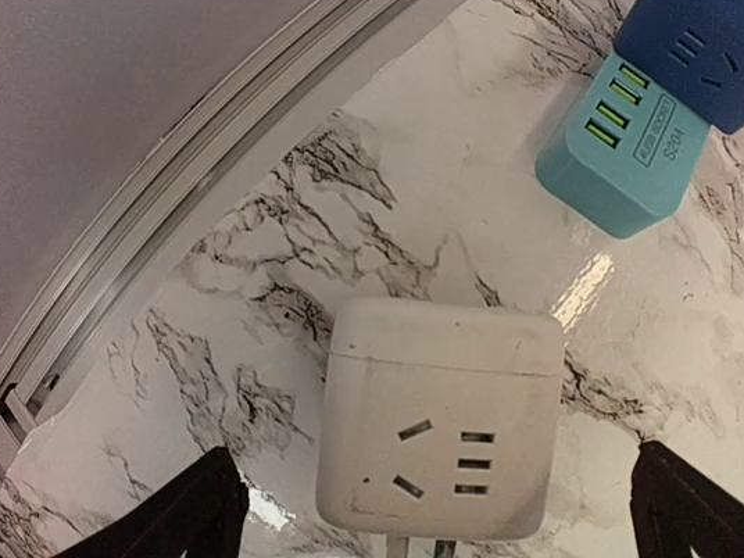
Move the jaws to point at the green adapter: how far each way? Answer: 0.063 meters right; 0.050 meters up
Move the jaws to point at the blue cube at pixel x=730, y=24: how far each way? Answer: 0.089 meters right; 0.098 meters up
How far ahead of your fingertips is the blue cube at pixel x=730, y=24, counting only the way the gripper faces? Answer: 0.066 meters
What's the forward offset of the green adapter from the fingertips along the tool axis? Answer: 0.084 meters
